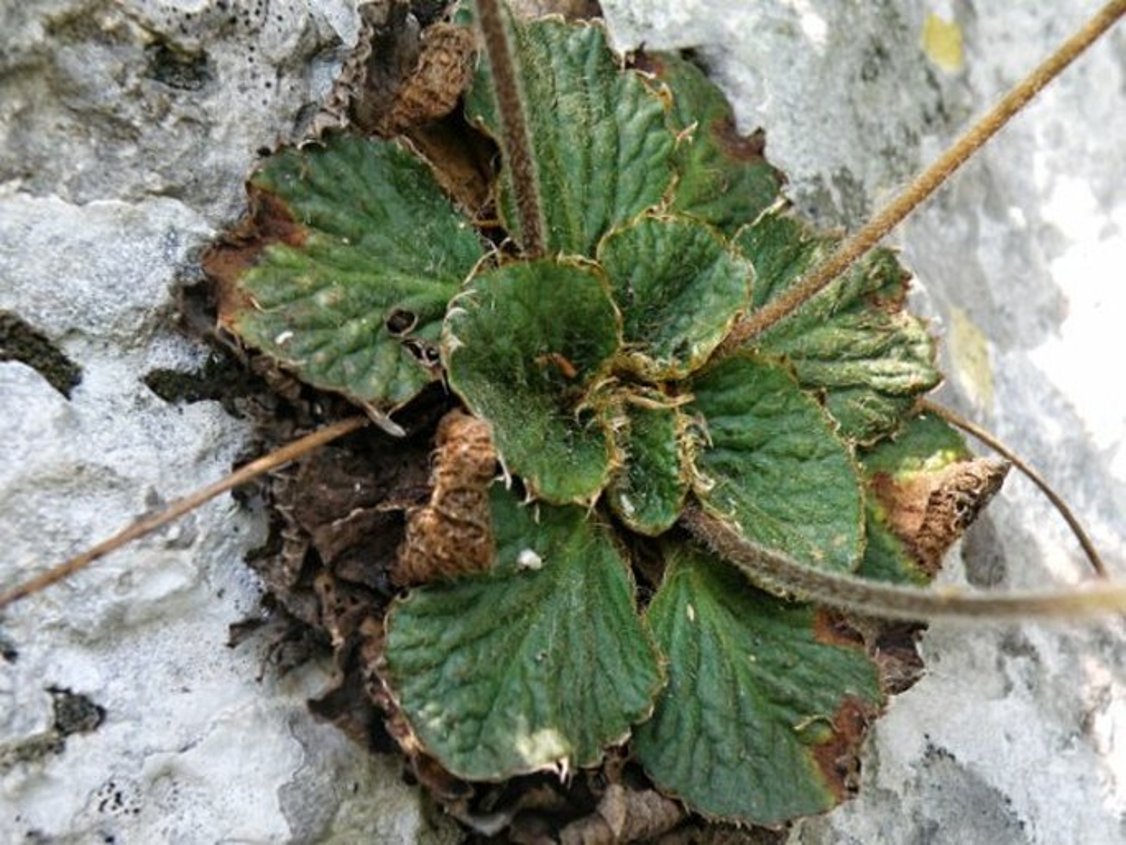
<question>depth from camera for the hairy stem seen at <1028, 475>
Answer in cm.</question>
<answer>22.6 centimeters</answer>
<question>Looking at this photo, what's the depth of the brown dried debris seen at <452, 507>? Answer in cm.</question>
<answer>18.3 centimeters</answer>
<question>At what distance from the camera does the green leaf seen at <525, 651> appear? Answer in cm.</question>
<answer>19.0 centimeters</answer>
<question>For the log: distance between the hairy stem seen at <1028, 475> and the brown dried debris seen at <452, 507>? Answer in cm.</question>
<answer>7.7 centimeters</answer>
<question>Looking at this photo, is the spot at <309, 342> farther from the camera than the spot at <755, 10>?</question>
<answer>no</answer>
